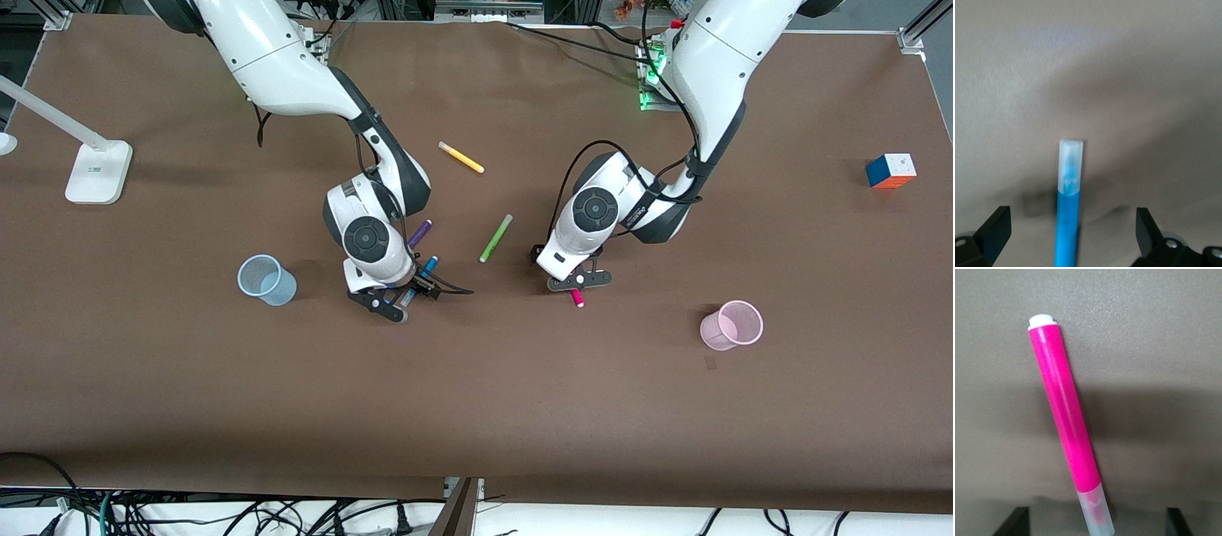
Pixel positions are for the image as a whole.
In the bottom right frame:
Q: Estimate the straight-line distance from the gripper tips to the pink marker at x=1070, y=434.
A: about 57 mm
